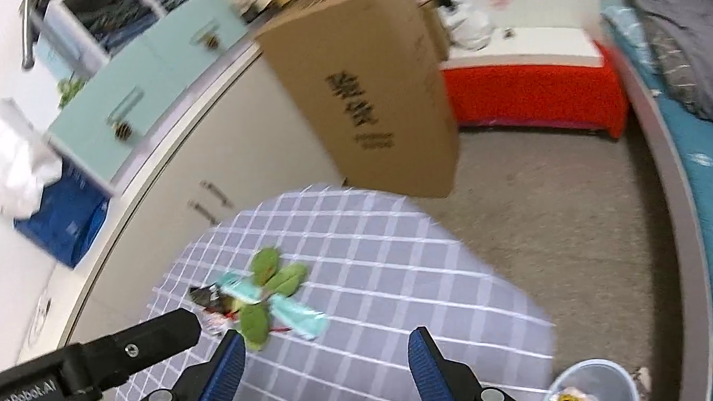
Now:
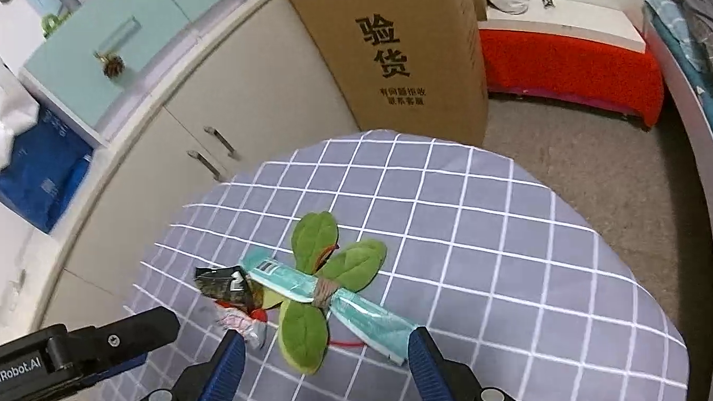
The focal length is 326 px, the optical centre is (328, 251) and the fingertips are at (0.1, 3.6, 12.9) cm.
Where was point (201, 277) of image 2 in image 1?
[193, 292]
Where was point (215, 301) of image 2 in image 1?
[204, 309]
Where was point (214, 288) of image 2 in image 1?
[202, 299]
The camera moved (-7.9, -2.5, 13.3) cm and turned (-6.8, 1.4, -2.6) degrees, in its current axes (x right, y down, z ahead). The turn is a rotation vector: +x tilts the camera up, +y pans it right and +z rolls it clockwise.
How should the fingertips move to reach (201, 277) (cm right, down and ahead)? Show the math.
Match in image 1: (193, 292)
Lens distortion: too large to triangulate
Depth by eye ≈ 28.1 cm
Right of the camera ≈ -11.6 cm
Down from the camera ≈ 2.4 cm
From the fingertips = (right, down, depth) - fingertips = (-11.6, 2.4, 28.1) - (0.1, 3.6, 12.9) = (-11.7, -1.2, 15.2) cm
Between the fingers? no
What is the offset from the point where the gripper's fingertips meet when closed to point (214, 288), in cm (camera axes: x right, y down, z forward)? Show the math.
Match in image 1: (202, 299)
Lens distortion: too large to triangulate
Depth by eye ≈ 27.0 cm
Right of the camera ≈ -9.9 cm
Down from the camera ≈ 3.2 cm
From the fingertips = (right, down, depth) - fingertips = (-9.9, 3.2, 27.0) - (0.1, 3.6, 12.9) = (-10.0, -0.4, 14.1) cm
Between the fingers? no
